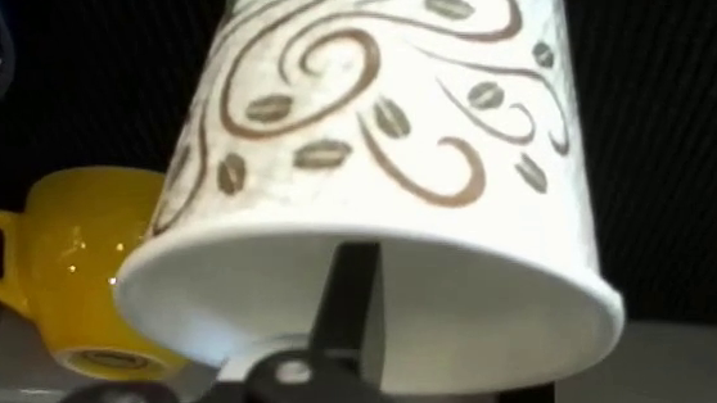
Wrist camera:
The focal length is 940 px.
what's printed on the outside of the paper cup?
brown swirls and coffee beans
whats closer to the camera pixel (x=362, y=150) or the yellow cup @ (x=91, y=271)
Pixel (x=362, y=150)
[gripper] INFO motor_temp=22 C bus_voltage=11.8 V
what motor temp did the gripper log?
The motor temp was 22 C.
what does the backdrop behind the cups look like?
dark, nearly black
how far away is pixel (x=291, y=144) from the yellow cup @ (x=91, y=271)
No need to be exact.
About 9 inches
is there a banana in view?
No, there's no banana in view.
